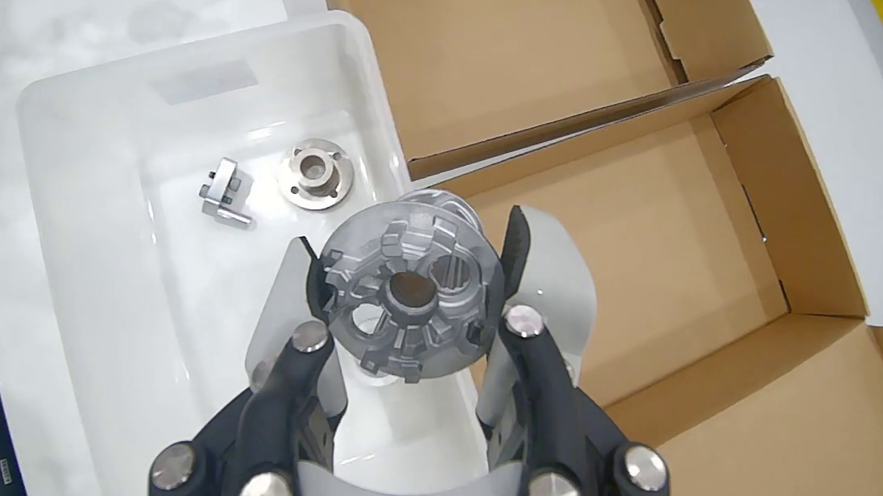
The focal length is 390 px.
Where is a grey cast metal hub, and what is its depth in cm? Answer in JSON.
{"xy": [412, 269], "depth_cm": 11.4}
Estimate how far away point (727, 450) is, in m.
0.248
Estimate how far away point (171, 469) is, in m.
0.068
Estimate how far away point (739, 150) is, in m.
0.337
